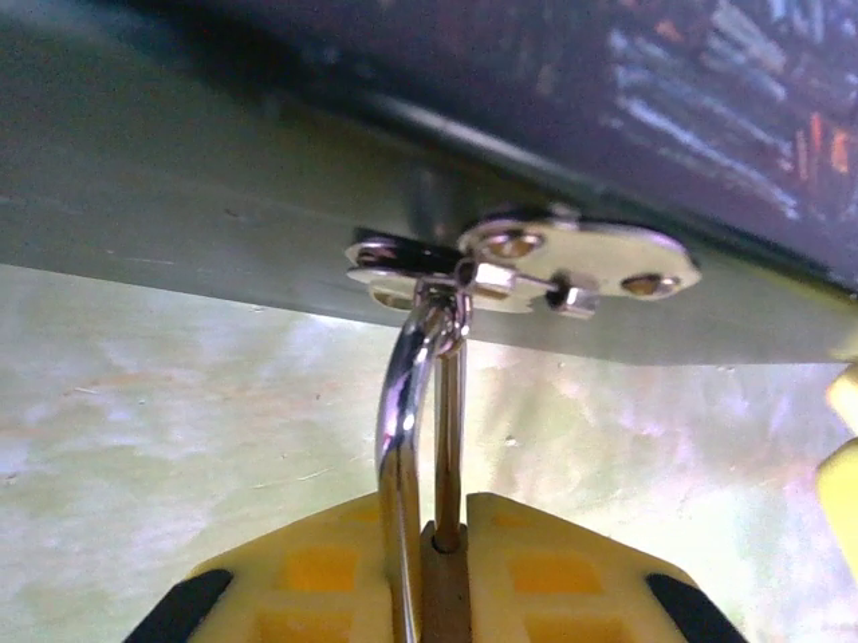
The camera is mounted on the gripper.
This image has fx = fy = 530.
1. Give me the range from the camera to the small metal hasp at (563, 256).
47 mm.
2. Give me the range from the camera to the tiny brass-gold padlock at (398, 403).
51 mm.
3. How far should you strafe to line up with the tiny brass-gold padlock at (398, 403)?
3 mm left.
4. Could you tell me how far to the left or right the small metal hasp at (563, 256) is from the fingers?
11 mm right.
